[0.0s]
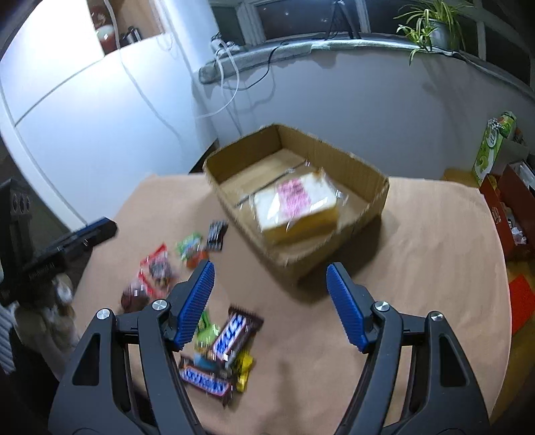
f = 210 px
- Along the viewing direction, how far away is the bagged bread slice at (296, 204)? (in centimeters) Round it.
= 25
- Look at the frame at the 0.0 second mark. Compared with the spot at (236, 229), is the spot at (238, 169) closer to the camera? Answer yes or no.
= No
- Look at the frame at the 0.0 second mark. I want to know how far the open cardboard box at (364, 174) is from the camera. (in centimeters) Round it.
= 25
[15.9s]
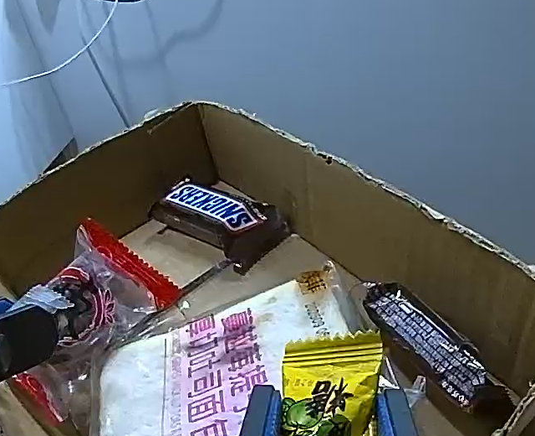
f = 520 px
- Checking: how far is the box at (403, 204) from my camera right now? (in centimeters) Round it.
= 20
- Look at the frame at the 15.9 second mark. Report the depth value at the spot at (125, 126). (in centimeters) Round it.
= 75
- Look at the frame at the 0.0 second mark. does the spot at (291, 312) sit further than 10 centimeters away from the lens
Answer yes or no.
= Yes
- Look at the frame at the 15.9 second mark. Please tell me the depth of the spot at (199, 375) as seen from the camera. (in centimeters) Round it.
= 18
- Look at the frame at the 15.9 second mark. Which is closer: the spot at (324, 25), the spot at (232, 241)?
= spot at (232, 241)
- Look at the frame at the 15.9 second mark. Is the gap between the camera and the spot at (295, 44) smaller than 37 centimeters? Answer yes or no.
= No
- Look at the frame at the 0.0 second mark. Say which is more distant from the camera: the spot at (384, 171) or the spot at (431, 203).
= spot at (384, 171)
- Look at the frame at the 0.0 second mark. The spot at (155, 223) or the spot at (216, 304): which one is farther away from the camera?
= spot at (155, 223)
